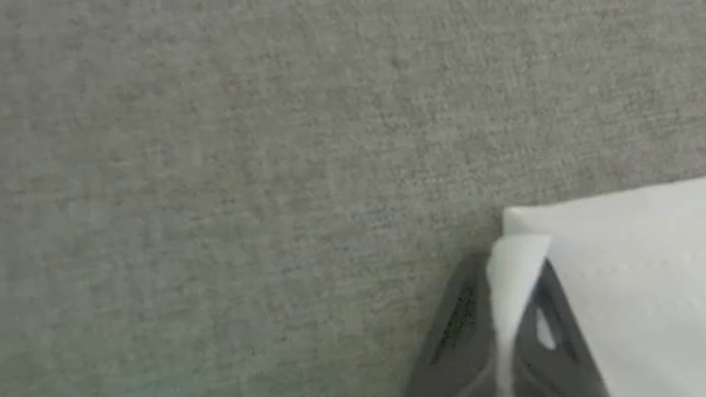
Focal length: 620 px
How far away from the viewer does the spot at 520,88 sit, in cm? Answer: Around 10.0 cm.
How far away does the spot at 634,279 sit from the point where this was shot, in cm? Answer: Looks like 9.7 cm.
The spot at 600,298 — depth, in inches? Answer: It's 3.8 in away.
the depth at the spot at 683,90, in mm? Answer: 101 mm, roughly.
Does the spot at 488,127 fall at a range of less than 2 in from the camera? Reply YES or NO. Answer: NO.
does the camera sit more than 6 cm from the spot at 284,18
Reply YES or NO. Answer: YES.
